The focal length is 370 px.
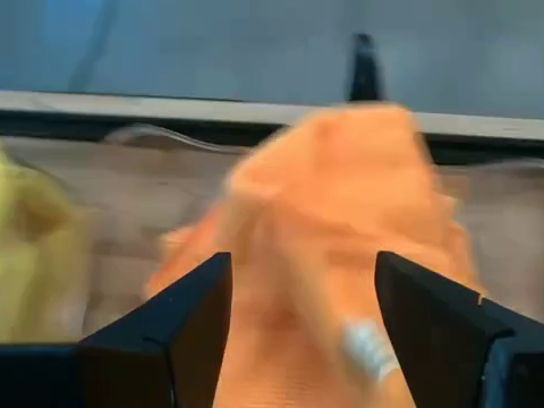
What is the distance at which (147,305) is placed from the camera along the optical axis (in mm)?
71

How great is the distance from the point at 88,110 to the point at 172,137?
0.087 meters

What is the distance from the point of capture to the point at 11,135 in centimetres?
34.4

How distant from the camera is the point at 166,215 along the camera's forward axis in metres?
0.308

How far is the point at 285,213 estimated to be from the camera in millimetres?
210

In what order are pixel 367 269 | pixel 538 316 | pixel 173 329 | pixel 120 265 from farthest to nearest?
pixel 120 265, pixel 538 316, pixel 367 269, pixel 173 329

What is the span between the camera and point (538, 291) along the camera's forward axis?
24.9 centimetres

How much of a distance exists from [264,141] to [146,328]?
24.7cm

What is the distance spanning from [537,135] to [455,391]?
26.0cm

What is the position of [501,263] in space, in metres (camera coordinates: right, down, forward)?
(0.162, 0.042, 0.257)

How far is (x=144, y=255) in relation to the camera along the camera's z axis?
0.998 feet

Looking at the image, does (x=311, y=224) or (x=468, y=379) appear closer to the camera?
(x=468, y=379)

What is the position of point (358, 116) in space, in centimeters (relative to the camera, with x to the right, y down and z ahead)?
(5.6, -5.7, 23.7)

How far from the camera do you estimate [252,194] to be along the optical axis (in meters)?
0.210

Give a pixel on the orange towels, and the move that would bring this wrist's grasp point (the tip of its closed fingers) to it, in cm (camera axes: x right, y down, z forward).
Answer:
[324,237], offset (1.8, 0.0, 9.8)

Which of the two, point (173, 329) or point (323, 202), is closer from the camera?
point (173, 329)

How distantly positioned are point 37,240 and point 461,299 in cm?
27.0

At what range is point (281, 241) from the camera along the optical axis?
208 mm
